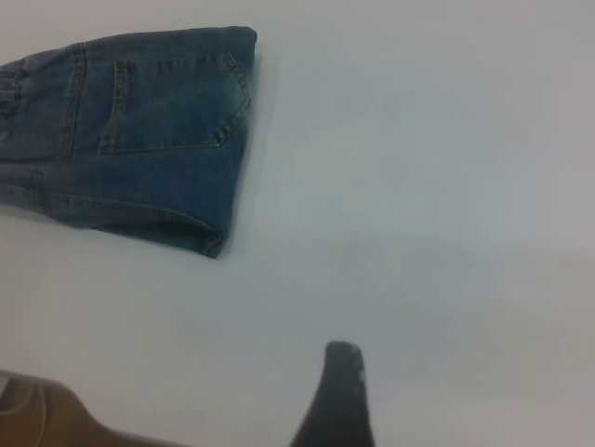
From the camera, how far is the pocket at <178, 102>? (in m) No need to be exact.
about 0.56 m

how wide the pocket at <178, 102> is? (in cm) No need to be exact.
about 14 cm

